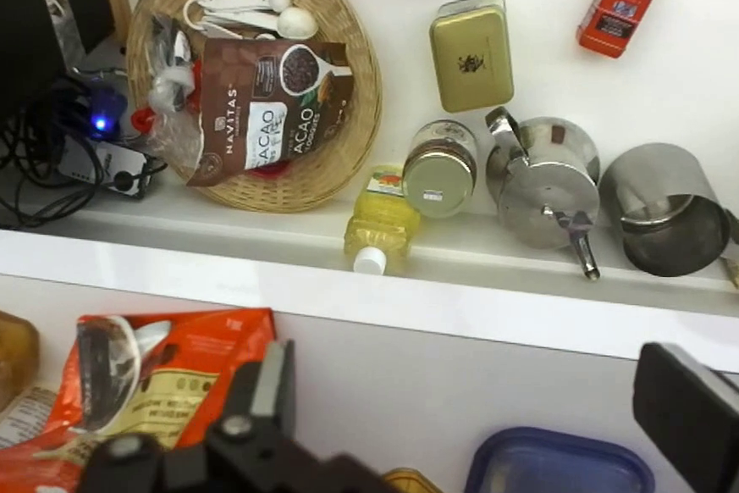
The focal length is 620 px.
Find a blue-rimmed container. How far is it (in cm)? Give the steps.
Location: (555, 467)
Opposite edges: (473, 457), (654, 479)
Size in the image = sqrt((654 - 473)^2 + (479 - 457)^2) = 182 px
True size: about 7.7 cm
Distance from the camera = focal length * true size / size in the image = 620 * 7.7 / 182 = 26.2 cm
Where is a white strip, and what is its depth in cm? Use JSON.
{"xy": [438, 306], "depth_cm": 28.1}
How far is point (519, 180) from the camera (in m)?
0.594
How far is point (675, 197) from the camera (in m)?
0.597
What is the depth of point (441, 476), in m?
0.310
